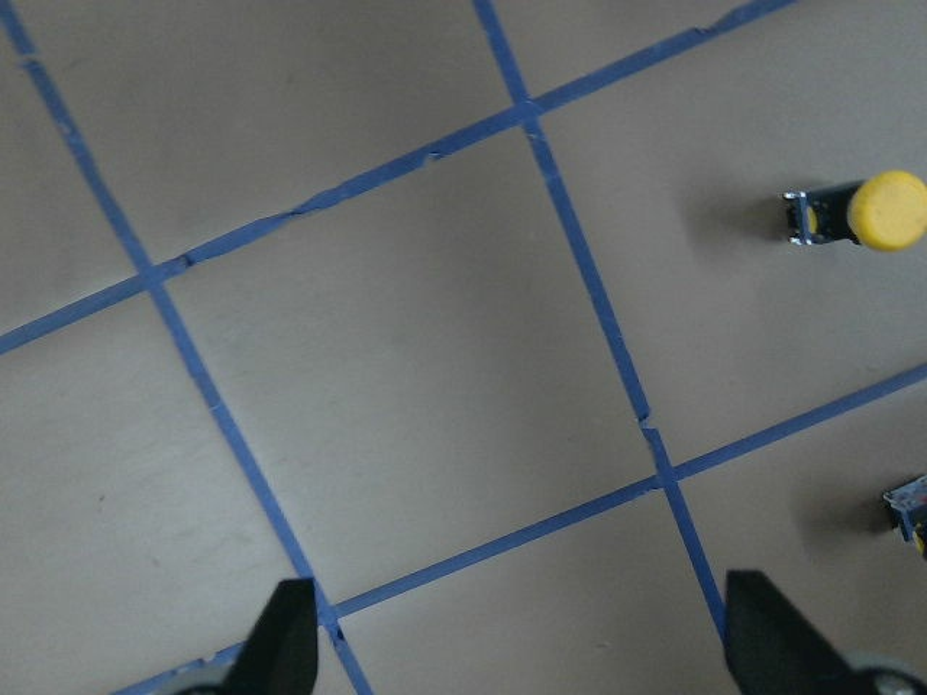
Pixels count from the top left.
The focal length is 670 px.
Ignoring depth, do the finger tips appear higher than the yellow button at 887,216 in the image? No.
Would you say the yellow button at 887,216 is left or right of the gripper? Right.
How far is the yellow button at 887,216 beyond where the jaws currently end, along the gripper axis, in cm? 19.9 cm.
